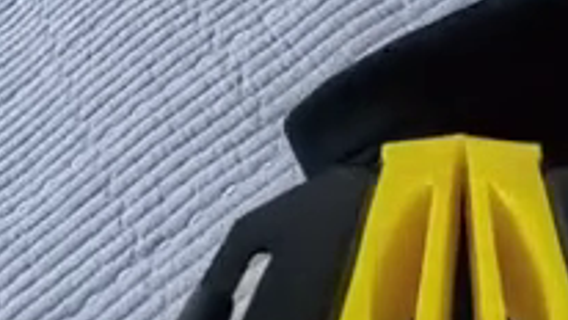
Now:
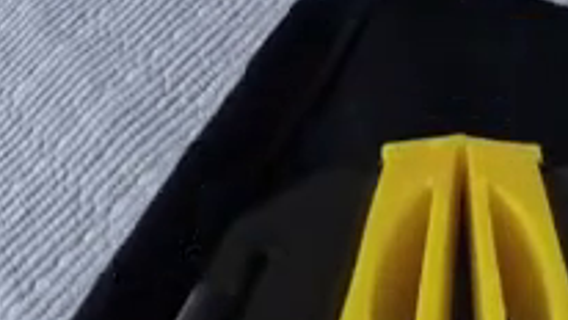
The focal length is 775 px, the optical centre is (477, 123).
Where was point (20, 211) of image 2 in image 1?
out of view
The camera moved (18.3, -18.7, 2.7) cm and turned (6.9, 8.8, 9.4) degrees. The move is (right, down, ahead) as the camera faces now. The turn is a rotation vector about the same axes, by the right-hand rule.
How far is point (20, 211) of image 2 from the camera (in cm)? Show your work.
Match in image 1: out of view, so can't triangulate
Depth by eye ≈ 41.5 cm
